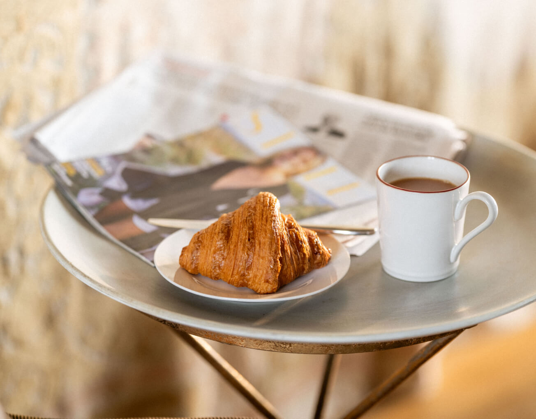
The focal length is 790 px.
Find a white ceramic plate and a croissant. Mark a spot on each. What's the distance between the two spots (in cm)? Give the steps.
White ceramic plate: pixel (244, 293), depth ≈ 58.2 cm
Croissant: pixel (255, 247), depth ≈ 58.5 cm
Difference in the image plane ≈ 3.4 cm
Depth difference = 58.5 - 58.2 = 0.3 cm
Distance = √(difference in the image plane² + depth difference²) = √(3.4² + 0.3²) = 3.4 cm
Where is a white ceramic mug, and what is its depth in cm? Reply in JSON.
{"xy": [425, 217], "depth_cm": 58.8}
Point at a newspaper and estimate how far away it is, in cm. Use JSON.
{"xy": [225, 147], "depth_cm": 83.5}
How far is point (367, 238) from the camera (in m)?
0.685
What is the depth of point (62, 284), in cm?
96.0
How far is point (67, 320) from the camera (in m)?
0.975
